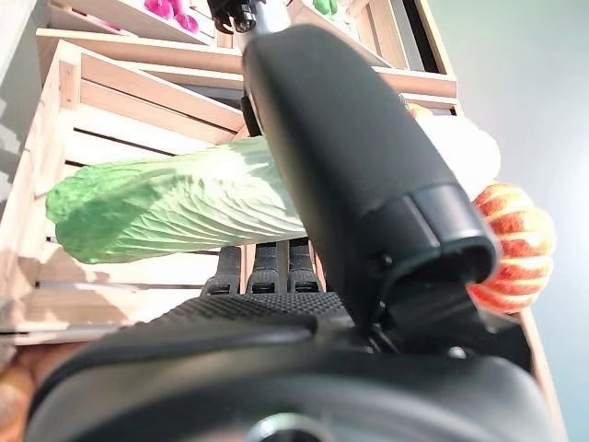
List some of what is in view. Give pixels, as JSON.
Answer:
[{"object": "cabbage", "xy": [185, 203]}]

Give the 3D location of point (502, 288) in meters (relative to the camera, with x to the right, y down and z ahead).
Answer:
(0.309, 0.107, 0.409)

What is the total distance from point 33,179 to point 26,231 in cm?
7.7

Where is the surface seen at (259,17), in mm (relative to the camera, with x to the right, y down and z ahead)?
(-24, -145, 204)

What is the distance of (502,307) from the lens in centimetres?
42.5

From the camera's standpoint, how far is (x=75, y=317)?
43.1 cm

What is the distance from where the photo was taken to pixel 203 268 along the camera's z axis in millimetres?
571

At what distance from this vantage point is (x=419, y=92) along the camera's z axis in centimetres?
62.7

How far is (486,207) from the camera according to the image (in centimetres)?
43.5

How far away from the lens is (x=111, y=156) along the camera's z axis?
0.562 meters

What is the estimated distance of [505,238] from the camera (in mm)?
404

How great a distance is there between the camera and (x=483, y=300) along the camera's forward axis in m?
0.438
